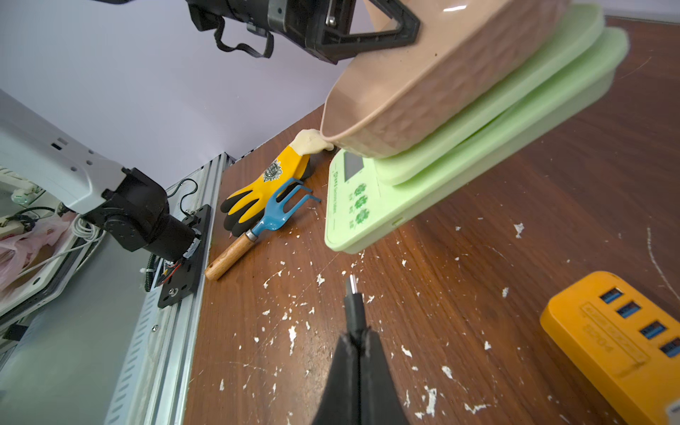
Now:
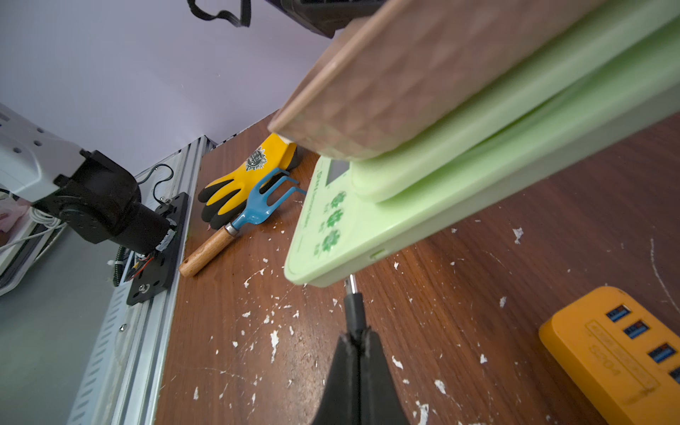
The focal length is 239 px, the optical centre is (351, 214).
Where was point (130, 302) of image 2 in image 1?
[160, 305]
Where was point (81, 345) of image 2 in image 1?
[118, 344]
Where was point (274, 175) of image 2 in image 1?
[289, 184]
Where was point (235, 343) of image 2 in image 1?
[256, 339]
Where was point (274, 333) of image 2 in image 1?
[292, 328]
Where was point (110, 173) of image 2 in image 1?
[146, 187]
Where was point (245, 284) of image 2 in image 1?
[265, 285]
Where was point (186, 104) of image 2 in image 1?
[208, 124]
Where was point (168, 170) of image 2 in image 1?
[193, 184]
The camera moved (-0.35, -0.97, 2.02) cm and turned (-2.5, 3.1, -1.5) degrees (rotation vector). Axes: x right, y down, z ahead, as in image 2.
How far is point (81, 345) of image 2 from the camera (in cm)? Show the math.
In image 1: (118, 344)
Lens distortion: small, but non-square pixels can throw off triangulation
Depth by eye ≈ 35.0 cm
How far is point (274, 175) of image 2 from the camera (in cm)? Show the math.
In image 1: (289, 184)
Lens distortion: small
Without the rotation = (289, 184) rotated by (2.5, -3.1, 1.5) degrees = (275, 171)
Parallax in y = 171 - 175 = -4 px, too small to triangulate
Depth by eye ≈ 37.4 cm
